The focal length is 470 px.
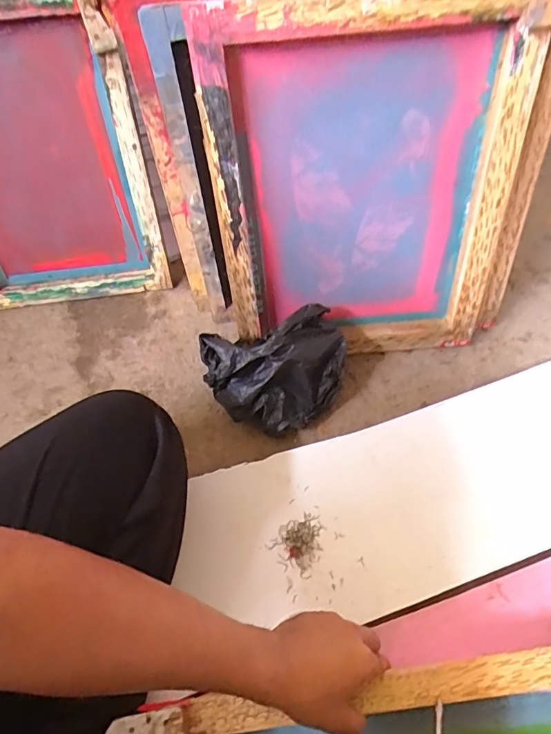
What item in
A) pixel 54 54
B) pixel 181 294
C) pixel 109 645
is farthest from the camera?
pixel 181 294

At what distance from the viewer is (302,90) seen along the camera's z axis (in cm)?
50.6

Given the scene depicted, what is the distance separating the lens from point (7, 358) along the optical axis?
31.38 inches

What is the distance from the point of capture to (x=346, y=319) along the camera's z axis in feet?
2.42

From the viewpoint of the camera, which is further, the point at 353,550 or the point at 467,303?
the point at 467,303

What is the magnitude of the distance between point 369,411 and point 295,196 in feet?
1.07

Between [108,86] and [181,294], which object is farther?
[181,294]

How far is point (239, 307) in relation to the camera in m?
0.69

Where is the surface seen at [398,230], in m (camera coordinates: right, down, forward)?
(0.171, -0.190, 0.646)

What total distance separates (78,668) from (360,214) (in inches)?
22.65

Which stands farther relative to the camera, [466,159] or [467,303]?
[467,303]

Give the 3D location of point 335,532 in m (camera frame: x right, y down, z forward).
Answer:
(0.076, 0.209, 0.588)

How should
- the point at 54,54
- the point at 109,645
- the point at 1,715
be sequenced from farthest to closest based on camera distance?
the point at 54,54 > the point at 1,715 > the point at 109,645

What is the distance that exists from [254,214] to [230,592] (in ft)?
1.58

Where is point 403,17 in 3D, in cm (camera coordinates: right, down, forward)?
(12.4, -34.0, 45.2)

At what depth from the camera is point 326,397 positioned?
26.66 inches

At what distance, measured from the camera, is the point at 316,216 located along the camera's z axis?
0.64m

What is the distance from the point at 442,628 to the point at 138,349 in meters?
0.60

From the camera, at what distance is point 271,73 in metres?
0.48

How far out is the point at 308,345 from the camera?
65.2 centimetres

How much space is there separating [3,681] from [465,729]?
1.387 feet

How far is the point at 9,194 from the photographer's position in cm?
83.8

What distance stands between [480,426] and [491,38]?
1.541 feet
